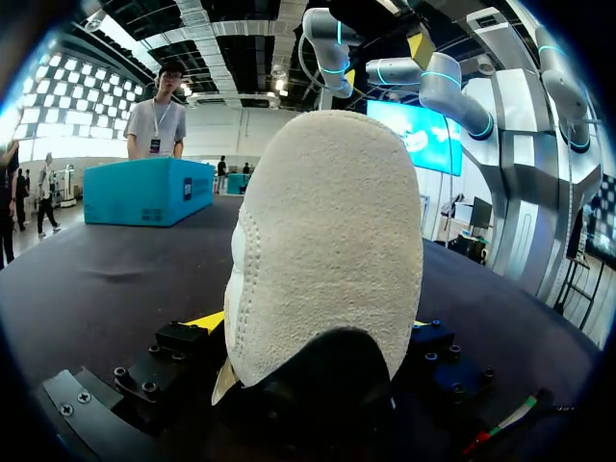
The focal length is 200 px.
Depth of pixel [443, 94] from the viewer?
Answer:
In camera coordinates, pixel [443, 94] has a depth of 33.1 cm.
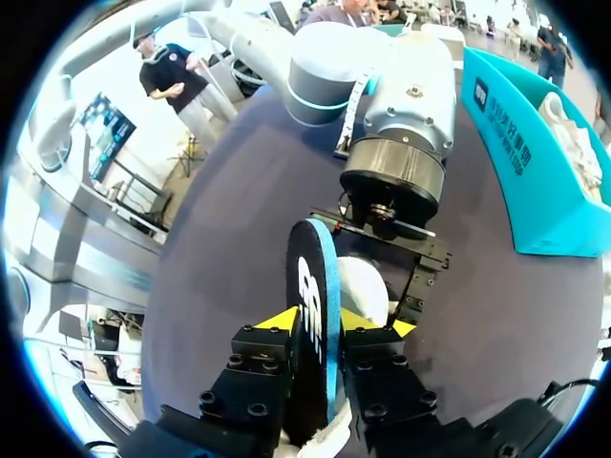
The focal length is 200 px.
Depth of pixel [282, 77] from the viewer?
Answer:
In camera coordinates, pixel [282, 77] has a depth of 22.6 cm.
